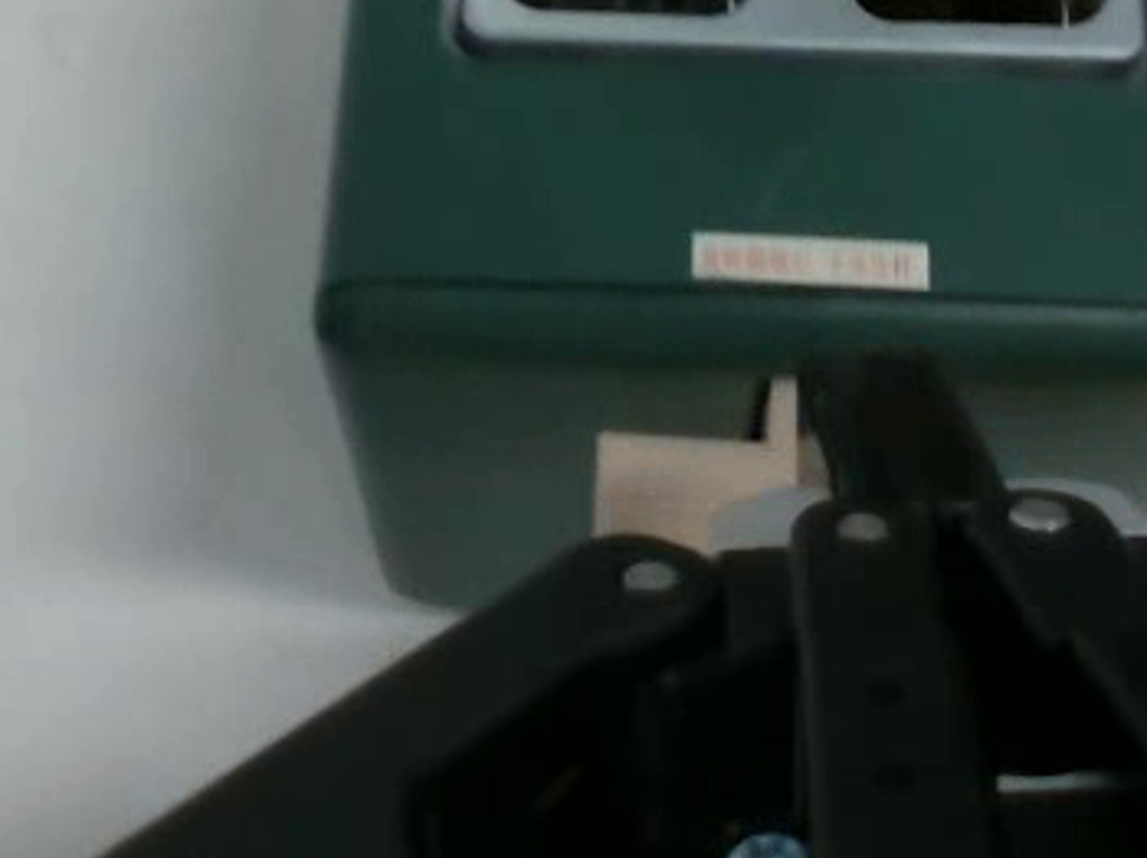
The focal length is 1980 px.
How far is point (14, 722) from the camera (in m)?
0.383
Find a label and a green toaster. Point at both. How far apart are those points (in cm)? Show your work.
Label: pixel (722, 257), depth: about 25.3 cm
Green toaster: pixel (650, 171), depth: about 25.8 cm
Difference across the image: about 1.4 cm
Depth difference = 25.8 - 25.3 = 0.5 cm
Distance = sqrt(difference across the image^2 + depth difference^2) = sqrt(1.4^2 + 0.5^2) = 1.5 cm
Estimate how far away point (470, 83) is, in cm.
26.4
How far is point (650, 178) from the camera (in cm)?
25.7
